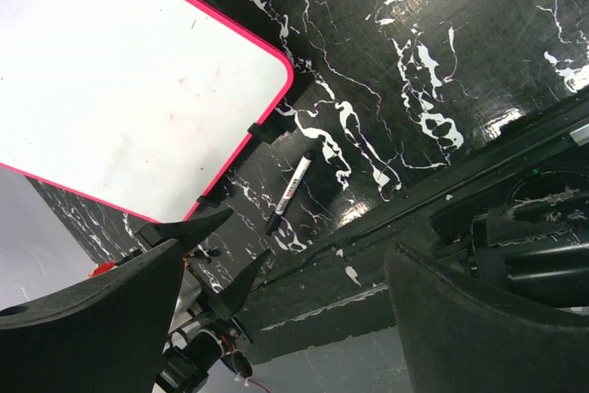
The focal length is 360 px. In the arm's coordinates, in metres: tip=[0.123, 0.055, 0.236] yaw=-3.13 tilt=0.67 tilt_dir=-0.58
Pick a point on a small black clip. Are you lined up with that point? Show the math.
Small black clip: at (264, 130)
Spot straight below the gripper: (415, 112)
Offset right in the picture ≈ -0.144 m
Offset up in the picture ≈ -0.034 m
Picture right, in the arm's axes = (cos(yaw), sin(yaw)) = (cos(-3.13), sin(-3.13)) = (-1.000, -0.012)
Picture up, in the arm's axes = (-sin(yaw), cos(yaw)) = (0.012, -1.000)
Move = offset right * picture right + offset up * picture up = -0.144 * (-1.000, -0.012) + (-0.034) * (0.012, -1.000) = (0.144, 0.036) m
Goal = tip + move = (0.123, 0.055) + (0.144, 0.036) = (0.267, 0.091) m
Length of the move = sqrt(0.144^2 + 0.036^2) = 0.148 m
Lined up (within 0.02 m)? 0.148 >= 0.02, so no
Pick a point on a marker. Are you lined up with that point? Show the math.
Marker: at (288, 193)
Spot straight below the gripper: (415, 112)
Offset right in the picture ≈ -0.128 m
Offset up in the picture ≈ -0.116 m
Picture right, in the arm's axes = (cos(yaw), sin(yaw)) = (cos(-3.13), sin(-3.13)) = (-1.000, -0.012)
Picture up, in the arm's axes = (-sin(yaw), cos(yaw)) = (0.012, -1.000)
Move = offset right * picture right + offset up * picture up = -0.128 * (-1.000, -0.012) + (-0.116) * (0.012, -1.000) = (0.127, 0.118) m
Goal = tip + move = (0.123, 0.055) + (0.127, 0.118) = (0.250, 0.173) m
Length of the move = sqrt(0.127^2 + 0.118^2) = 0.173 m
Lined up (within 0.02 m)? 0.173 >= 0.02, so no
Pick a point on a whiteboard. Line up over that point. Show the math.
Whiteboard: at (120, 90)
Spot straight below the gripper: (415, 112)
Offset right in the picture ≈ -0.267 m
Offset up in the picture ≈ 0.009 m
Picture right, in the arm's axes = (cos(yaw), sin(yaw)) = (cos(-3.13), sin(-3.13)) = (-1.000, -0.012)
Picture up, in the arm's axes = (-sin(yaw), cos(yaw)) = (0.012, -1.000)
Move = offset right * picture right + offset up * picture up = -0.267 * (-1.000, -0.012) + 0.009 * (0.012, -1.000) = (0.267, -0.006) m
Goal = tip + move = (0.123, 0.055) + (0.267, -0.006) = (0.390, 0.049) m
Length of the move = sqrt(0.267^2 + (-0.006)^2) = 0.267 m
Lined up before the move (within 0.02 m)? 0.267 >= 0.02, so no
